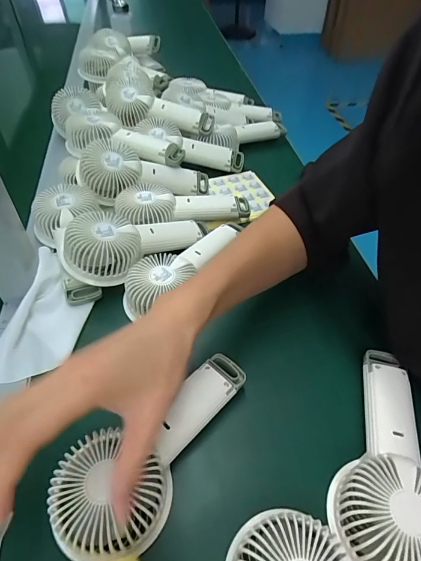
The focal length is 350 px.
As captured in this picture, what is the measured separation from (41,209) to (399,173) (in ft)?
1.303

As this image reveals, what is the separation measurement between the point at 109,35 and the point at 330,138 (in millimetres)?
2273

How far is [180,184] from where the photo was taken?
0.514 metres

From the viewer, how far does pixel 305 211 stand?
13.16 inches

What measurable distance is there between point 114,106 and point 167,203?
219mm

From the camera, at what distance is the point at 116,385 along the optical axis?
0.718ft

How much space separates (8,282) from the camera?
0.382 metres

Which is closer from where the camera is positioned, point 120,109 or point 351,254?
point 351,254

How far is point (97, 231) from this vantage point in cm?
38.7

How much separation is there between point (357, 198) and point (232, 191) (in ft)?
0.937

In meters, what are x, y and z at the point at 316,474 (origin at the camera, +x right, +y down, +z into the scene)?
(0.112, 0.206, 0.375)

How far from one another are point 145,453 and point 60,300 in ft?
0.756

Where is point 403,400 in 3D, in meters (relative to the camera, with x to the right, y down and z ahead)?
(0.167, 0.104, 0.306)

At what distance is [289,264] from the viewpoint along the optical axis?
0.352m

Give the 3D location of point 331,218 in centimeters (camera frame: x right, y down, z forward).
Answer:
(10.7, -5.5, 31.3)

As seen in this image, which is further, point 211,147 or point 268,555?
point 211,147

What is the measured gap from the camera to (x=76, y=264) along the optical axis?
15.11 inches

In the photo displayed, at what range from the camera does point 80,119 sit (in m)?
0.510

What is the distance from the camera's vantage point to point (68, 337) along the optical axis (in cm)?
37.5

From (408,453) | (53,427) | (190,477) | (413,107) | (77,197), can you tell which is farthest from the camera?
(77,197)

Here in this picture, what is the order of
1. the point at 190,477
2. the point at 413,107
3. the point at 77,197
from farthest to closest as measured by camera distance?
the point at 77,197 → the point at 190,477 → the point at 413,107

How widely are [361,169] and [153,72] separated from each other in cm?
69.0

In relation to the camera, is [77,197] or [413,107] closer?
[413,107]
